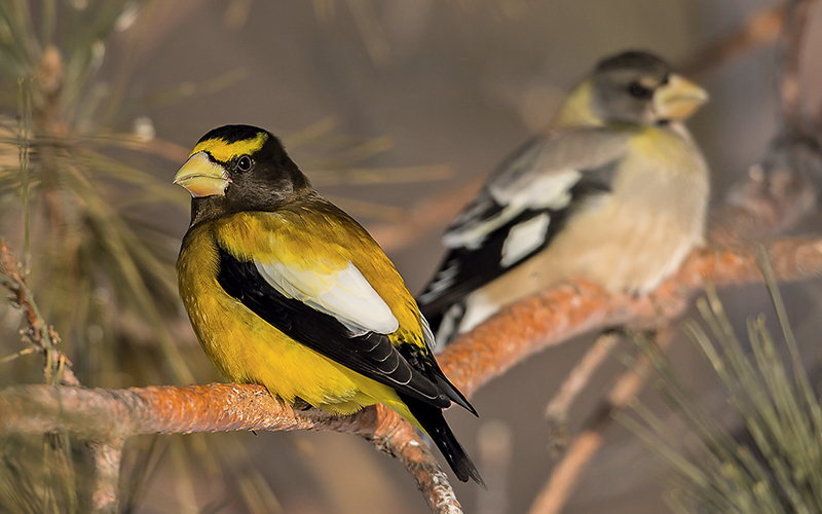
(1) Looking from the camera, how much further away is the gray bird located at (583, 199) than the evening grosbeak located at (301, 292), in millimeters?
Solution: around 199 mm
(2) Now find how far the gray bird located at (583, 199) is from the spot at pixel (530, 219). Answer in millimeters.
Solution: around 28 mm
(3) Estimate the distance from the camera to the spot at pixel (322, 296). Answer in millimeters.
Solution: around 386 mm
(4) Work out how far the evening grosbeak located at (301, 292) is from the spot at pixel (314, 341). Answer in millimeters.
Solution: around 18 mm
